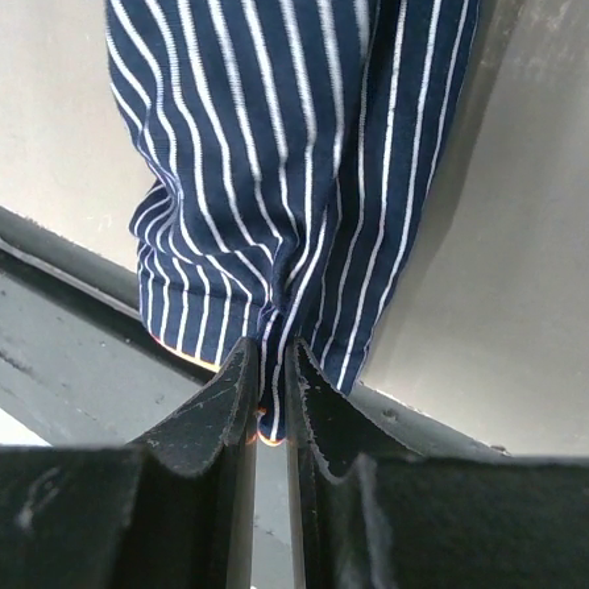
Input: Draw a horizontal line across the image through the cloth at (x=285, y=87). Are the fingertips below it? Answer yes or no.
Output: Yes
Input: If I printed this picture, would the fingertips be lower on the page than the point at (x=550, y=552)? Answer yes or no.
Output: No
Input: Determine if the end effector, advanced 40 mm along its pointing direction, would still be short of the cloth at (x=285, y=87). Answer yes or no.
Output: No
